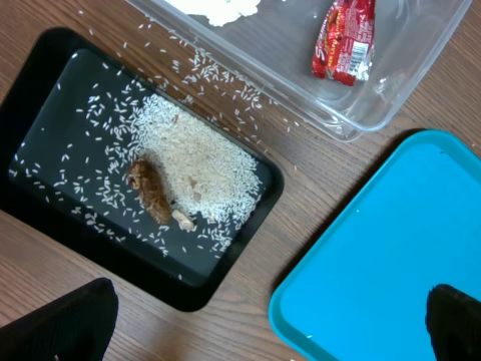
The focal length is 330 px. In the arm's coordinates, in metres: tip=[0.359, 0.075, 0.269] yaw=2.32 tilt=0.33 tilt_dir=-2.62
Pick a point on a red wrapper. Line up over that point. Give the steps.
Red wrapper: at (345, 40)
Where the gripper would land: (254, 179)
Offset right in the picture ≈ 0.088 m
Offset up in the picture ≈ 0.142 m
Picture right, in the arm's axes = (cos(yaw), sin(yaw)) = (cos(2.32), sin(2.32)) = (-0.681, 0.732)
Picture up, in the arm's axes = (-sin(yaw), cos(yaw)) = (-0.732, -0.681)
Move = offset right × picture right + offset up × picture up = 0.088 × (-0.681, 0.732) + 0.142 × (-0.732, -0.681) = (-0.164, -0.032) m
New position = tip + move = (0.359, 0.075) + (-0.164, -0.032) = (0.195, 0.043) m
Length of the move = √((-0.164)² + (-0.032)²) = 0.167 m
Lined up before the move (within 0.02 m)? 0.167 ≥ 0.02, so no
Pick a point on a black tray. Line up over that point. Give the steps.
Black tray: at (37, 124)
Where the gripper would land: (254, 179)
Offset right in the picture ≈ -0.229 m
Offset up in the picture ≈ 0.058 m
Picture right, in the arm's axes = (cos(yaw), sin(yaw)) = (cos(2.32), sin(2.32)) = (-0.681, 0.732)
Picture up, in the arm's axes = (-sin(yaw), cos(yaw)) = (-0.732, -0.681)
Move = offset right × picture right + offset up × picture up = -0.229 × (-0.681, 0.732) + 0.058 × (-0.732, -0.681) = (0.113, -0.207) m
New position = tip + move = (0.359, 0.075) + (0.113, -0.207) = (0.472, -0.132) m
Length of the move = √(0.113² + (-0.207)²) = 0.236 m
Lined up before the move (within 0.02 m)? 0.236 ≥ 0.02, so no
